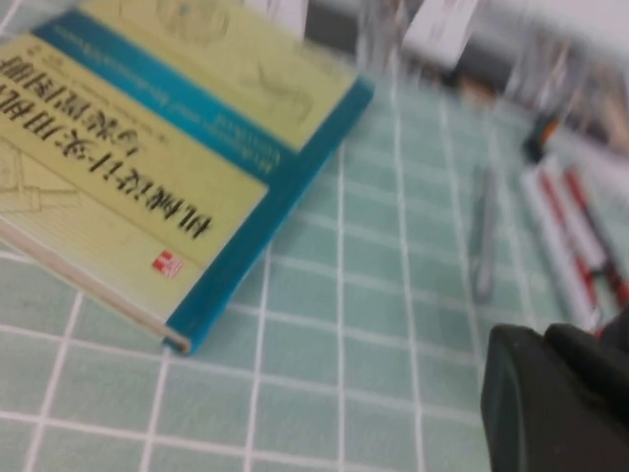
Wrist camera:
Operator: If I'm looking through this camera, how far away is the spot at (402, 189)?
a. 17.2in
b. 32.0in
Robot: a
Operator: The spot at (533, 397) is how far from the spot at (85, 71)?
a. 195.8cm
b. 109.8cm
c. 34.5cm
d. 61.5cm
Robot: c
